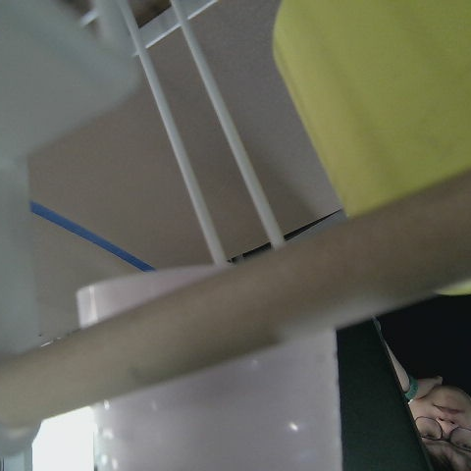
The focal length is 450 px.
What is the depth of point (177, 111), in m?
0.262
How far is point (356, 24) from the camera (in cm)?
10.9
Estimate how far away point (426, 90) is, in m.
0.094
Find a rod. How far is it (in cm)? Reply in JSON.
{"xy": [383, 260], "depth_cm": 5.5}
